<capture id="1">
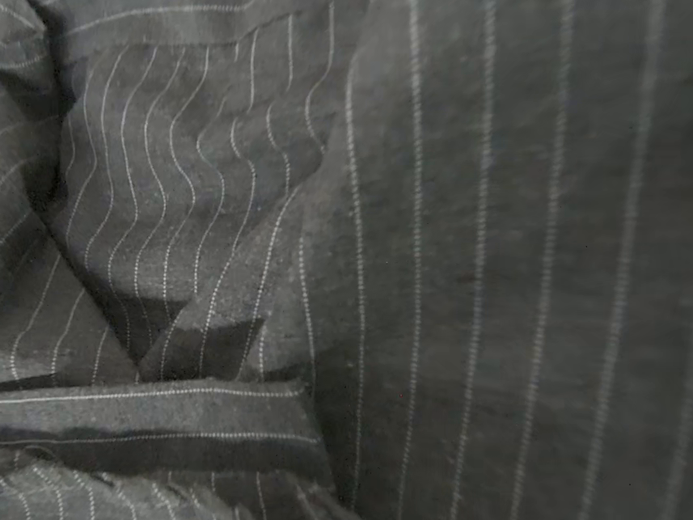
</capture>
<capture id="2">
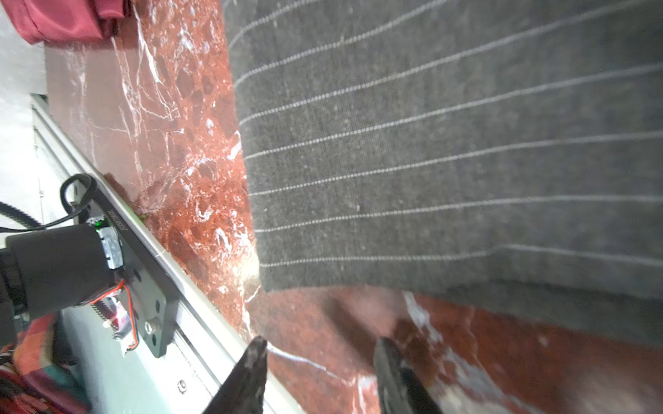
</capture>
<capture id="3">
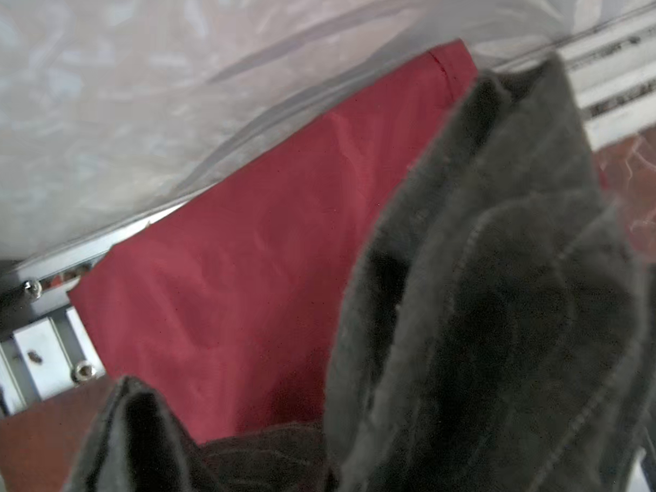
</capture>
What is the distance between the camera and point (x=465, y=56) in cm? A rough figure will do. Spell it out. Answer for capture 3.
nineteen centimetres
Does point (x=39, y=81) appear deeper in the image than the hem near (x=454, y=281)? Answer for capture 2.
yes
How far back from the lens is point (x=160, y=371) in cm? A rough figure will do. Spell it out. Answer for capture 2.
twenty-two centimetres
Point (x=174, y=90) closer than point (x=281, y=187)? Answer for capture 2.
no
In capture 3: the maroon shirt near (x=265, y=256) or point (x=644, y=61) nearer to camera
the maroon shirt near (x=265, y=256)
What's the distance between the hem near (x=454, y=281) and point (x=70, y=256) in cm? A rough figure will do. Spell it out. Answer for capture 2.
twenty-six centimetres
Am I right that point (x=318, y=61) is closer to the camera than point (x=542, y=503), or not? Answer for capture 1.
no
